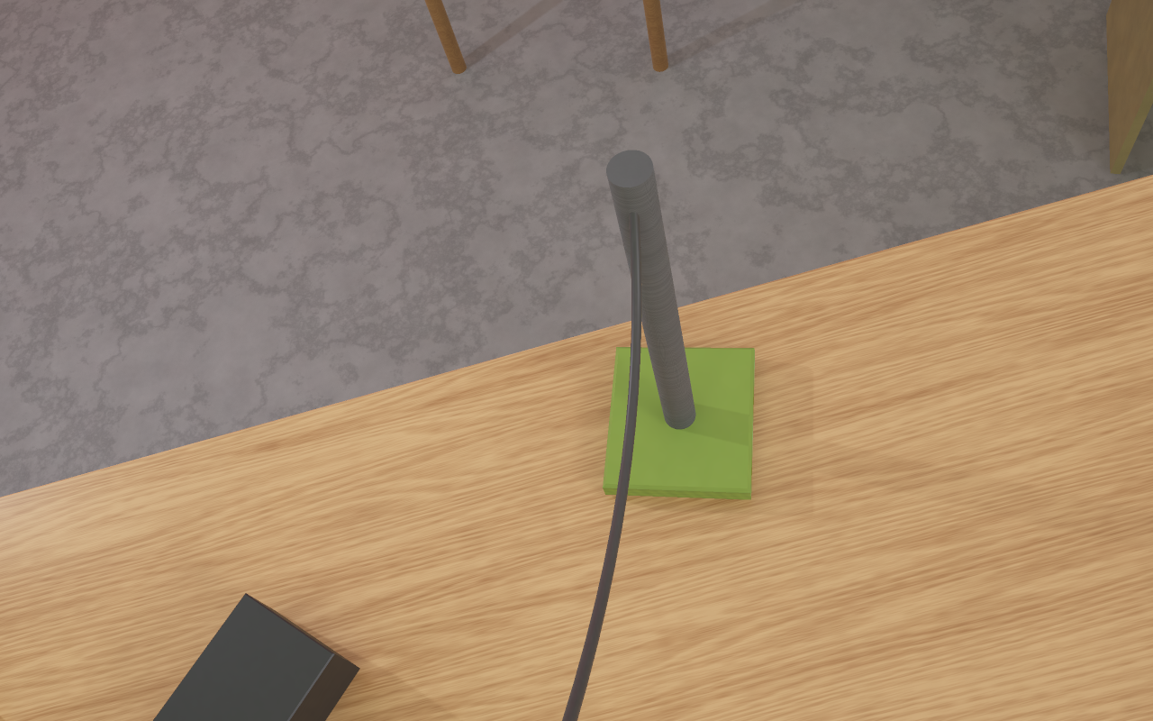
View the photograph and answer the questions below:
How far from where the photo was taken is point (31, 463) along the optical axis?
64.49 inches

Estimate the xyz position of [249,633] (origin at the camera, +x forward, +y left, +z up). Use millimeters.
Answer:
(560, 181, -151)

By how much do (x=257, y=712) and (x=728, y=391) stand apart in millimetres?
318

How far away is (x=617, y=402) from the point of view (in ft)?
2.017

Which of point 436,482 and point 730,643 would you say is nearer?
point 730,643

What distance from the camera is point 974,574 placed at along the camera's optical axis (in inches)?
21.46

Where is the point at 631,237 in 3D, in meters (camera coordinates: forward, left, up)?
(0.417, -0.023, 0.051)

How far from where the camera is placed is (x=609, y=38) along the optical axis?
6.102 ft

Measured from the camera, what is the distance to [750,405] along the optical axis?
0.599 m

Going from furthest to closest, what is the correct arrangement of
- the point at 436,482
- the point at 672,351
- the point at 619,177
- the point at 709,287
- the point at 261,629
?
the point at 709,287 > the point at 436,482 > the point at 261,629 > the point at 672,351 > the point at 619,177

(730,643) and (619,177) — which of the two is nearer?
(619,177)

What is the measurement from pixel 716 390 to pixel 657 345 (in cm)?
10.8

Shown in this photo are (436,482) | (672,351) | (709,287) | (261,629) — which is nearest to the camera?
(672,351)

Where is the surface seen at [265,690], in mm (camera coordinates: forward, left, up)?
(543, 167, -177)

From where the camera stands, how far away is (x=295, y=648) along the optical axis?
1.807 ft

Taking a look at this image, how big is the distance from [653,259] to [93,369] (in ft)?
5.000

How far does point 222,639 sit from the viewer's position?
0.561 m

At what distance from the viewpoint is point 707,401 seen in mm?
605

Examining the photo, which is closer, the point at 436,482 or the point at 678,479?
the point at 678,479

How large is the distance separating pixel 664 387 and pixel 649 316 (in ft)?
0.253

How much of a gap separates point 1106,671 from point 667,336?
11.01 inches

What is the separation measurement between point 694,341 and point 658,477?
0.101 metres

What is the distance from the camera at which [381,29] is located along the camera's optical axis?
198.0 cm
